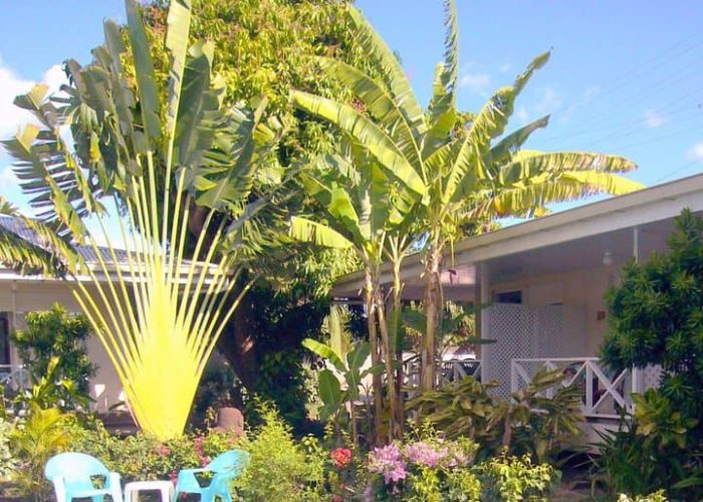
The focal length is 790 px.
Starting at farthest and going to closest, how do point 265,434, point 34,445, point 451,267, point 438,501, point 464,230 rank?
point 464,230
point 451,267
point 34,445
point 265,434
point 438,501

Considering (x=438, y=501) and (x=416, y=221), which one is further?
(x=416, y=221)

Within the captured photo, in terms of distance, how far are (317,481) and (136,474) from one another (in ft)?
8.62

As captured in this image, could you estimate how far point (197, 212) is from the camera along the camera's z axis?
1420 centimetres

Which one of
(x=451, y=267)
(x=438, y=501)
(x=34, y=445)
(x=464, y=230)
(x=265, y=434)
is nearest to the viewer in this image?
(x=438, y=501)

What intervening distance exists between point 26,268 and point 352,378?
4950mm

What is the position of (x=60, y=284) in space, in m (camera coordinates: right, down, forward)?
(-5.62, 0.65, 15.19)

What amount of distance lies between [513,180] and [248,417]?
25.0 ft

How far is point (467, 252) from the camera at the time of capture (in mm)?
11484

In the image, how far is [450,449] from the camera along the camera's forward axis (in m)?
7.20

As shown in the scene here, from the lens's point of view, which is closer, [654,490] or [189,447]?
[654,490]

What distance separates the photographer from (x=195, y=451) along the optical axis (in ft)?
31.5

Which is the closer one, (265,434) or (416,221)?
(265,434)

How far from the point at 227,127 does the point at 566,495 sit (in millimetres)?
6793

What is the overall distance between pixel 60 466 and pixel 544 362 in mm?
6548

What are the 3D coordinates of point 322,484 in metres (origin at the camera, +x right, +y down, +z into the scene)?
(-0.30, 2.42, 8.14)

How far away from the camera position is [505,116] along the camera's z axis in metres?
9.52

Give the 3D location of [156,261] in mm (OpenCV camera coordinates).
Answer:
(-2708, 146, 10883)

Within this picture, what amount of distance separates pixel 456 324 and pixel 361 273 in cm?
349

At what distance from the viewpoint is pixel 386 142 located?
9750mm

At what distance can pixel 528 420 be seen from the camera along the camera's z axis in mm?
9016

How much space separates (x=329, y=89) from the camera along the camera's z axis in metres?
13.8

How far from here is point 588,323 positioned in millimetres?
14266
